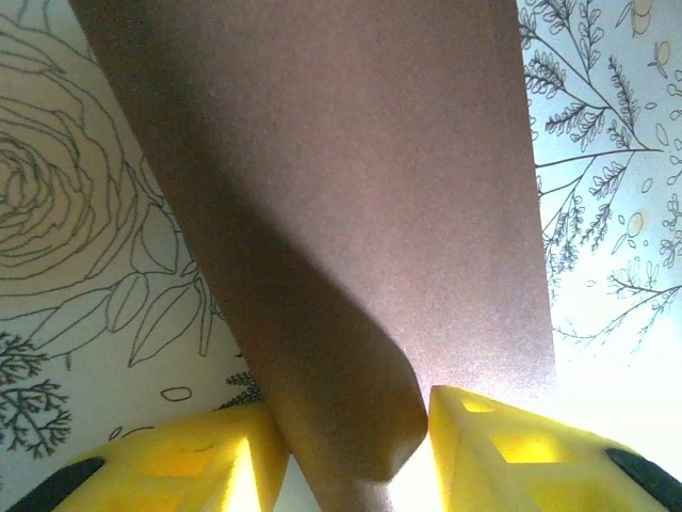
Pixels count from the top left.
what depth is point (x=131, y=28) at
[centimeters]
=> 6
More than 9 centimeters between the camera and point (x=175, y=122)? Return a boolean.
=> False
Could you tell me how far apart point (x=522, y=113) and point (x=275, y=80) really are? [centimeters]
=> 7
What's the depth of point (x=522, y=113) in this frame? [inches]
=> 4
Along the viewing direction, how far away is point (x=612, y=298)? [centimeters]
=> 15
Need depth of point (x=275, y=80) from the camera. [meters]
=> 0.07
